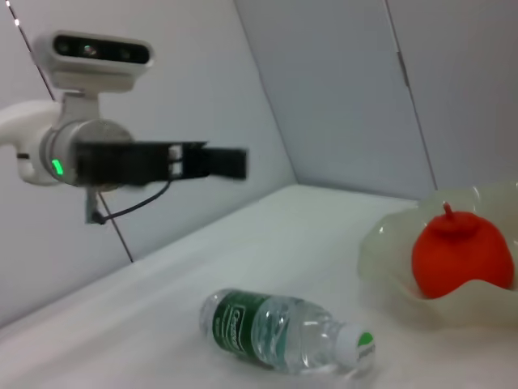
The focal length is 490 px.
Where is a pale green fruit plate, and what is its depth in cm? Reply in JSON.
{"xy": [388, 244], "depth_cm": 50.5}
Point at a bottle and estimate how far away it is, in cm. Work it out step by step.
Position in the image: (283, 332)
Edges: (279, 371), (294, 297)
Size in pixels = sqrt((294 - 279)**2 + (371 - 297)**2) = 76 px
True size ~ 6.2 cm
Depth = focal length * true size / size in pixels = 490 * 6.2 / 76 = 40.0 cm
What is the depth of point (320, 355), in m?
0.389
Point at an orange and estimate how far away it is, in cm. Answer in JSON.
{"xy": [461, 256], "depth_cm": 42.4}
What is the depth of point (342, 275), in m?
0.565
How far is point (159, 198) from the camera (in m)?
0.903
